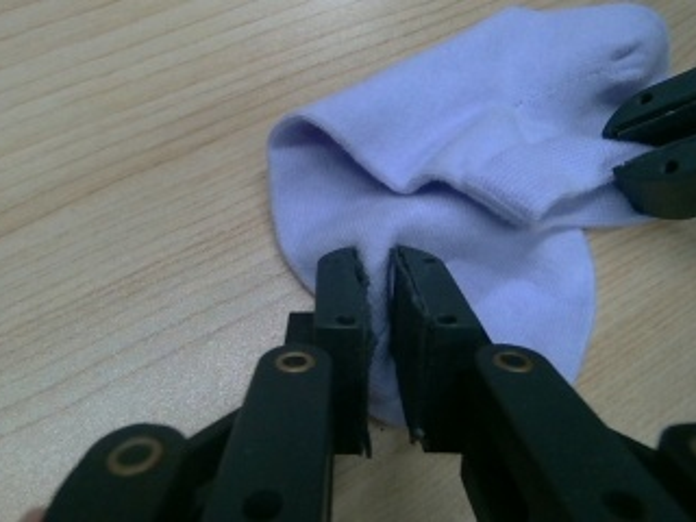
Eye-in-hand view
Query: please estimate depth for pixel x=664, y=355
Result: roughly 0.118 meters
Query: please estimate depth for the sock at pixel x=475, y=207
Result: roughly 0.103 meters
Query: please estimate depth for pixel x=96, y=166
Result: roughly 0.123 meters
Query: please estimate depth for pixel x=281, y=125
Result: roughly 0.098 meters
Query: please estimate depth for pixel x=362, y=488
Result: roughly 0.100 meters
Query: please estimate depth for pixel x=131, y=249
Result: roughly 0.115 meters
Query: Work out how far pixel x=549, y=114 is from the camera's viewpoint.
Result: roughly 0.133 meters
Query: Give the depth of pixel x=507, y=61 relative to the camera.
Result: roughly 0.130 meters
